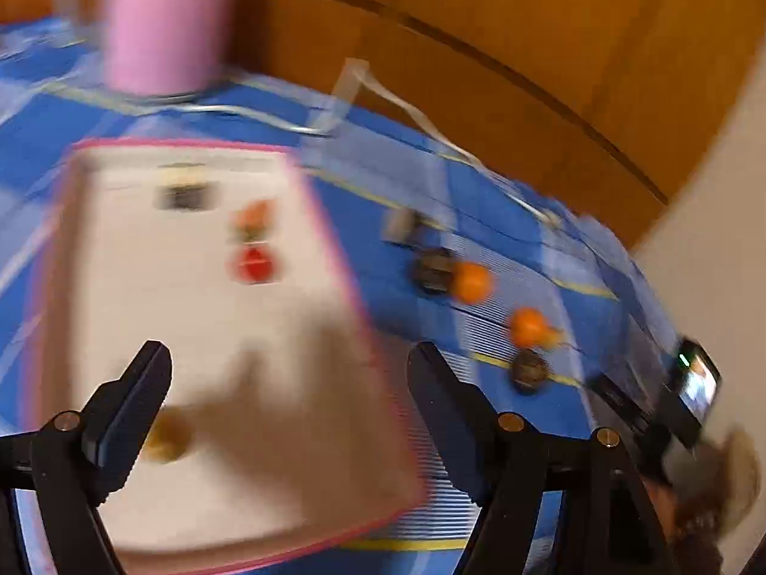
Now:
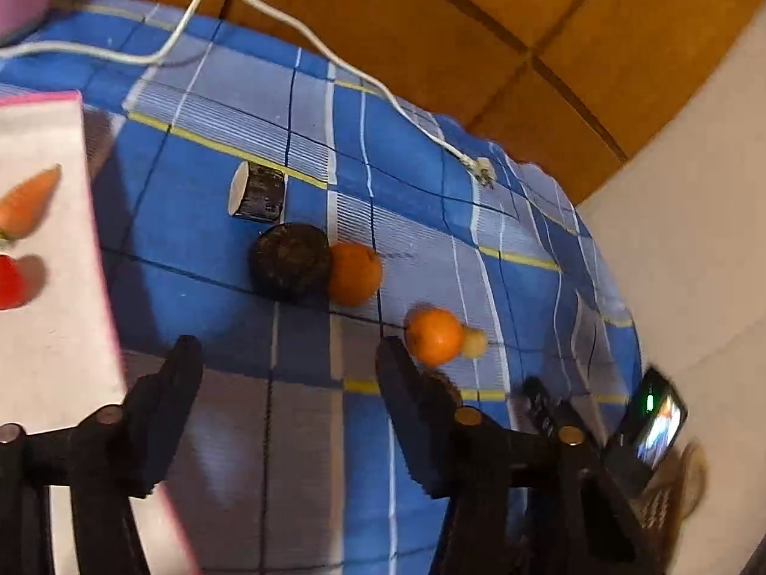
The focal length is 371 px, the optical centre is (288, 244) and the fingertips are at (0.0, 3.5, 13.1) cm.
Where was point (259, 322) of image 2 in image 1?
[410, 310]
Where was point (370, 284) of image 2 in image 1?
[483, 293]
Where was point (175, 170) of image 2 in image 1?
[341, 209]
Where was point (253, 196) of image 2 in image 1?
[410, 230]
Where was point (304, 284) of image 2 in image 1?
[441, 290]
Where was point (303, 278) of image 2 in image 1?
[440, 285]
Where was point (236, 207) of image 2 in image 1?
[389, 236]
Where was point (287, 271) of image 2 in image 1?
[430, 280]
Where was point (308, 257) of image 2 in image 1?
[445, 268]
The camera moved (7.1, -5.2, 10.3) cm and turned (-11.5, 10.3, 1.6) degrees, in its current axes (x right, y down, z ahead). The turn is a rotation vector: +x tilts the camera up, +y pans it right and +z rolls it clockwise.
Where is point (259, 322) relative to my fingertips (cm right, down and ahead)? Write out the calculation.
Match in image 1: (410, 310)
Lens distortion: small
Corrected for the turn = (410, 310) rotated by (11.5, -10.3, -1.6) degrees = (339, 231)
Shift in y = 231 - 322 = -91 px
Pixels from centre = 231 - 244 = -13 px
Depth = (focal length * move down - pixels from centre * move ahead) / shift = (371 * (-5.2) - (-13) * 10.3) / (-91) = (-1929.2 - (-133.9)) / (-91) = -1795.3 / (-91) = 19.7 cm
Right of the camera = (x - centre x) * depth / focal length = (259 - 288) * 19.7 / 371 = -1.5 cm
Down from the camera = (y - centre y) * depth / focal length = (322 - 244) * 19.7 / 371 = 4.1 cm
Offset = (right, down, depth) - fingertips = (-1.5, 4.1, 19.7) - (0.0, 3.5, 13.1) = (-1.5, 0.6, 6.6) cm
Between the fingers? no
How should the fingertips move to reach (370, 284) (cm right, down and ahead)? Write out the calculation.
Match in image 1: (483, 293)
Lens distortion: significant, but it mostly cancels in the depth
Corrected for the turn = (483, 293) rotated by (11.5, -10.3, -1.6) degrees = (404, 213)
Shift in y = 213 - 284 = -71 px
Pixels from centre = 213 - 244 = -31 px
Depth = (focal length * move down - pixels from centre * move ahead) / shift = (371 * (-5.2) - (-31) * 10.3) / (-71) = (-1929.2 - (-319.3)) / (-71) = -1609.9 / (-71) = 22.7 cm
Right of the camera = (x - centre x) * depth / focal length = (370 - 288) * 22.7 / 371 = 5.0 cm
Down from the camera = (y - centre y) * depth / focal length = (284 - 244) * 22.7 / 371 = 2.4 cm
Offset = (right, down, depth) - fingertips = (5.0, 2.4, 22.7) - (0.0, 3.5, 13.1) = (5.0, -1.1, 9.6) cm
Between the fingers? no
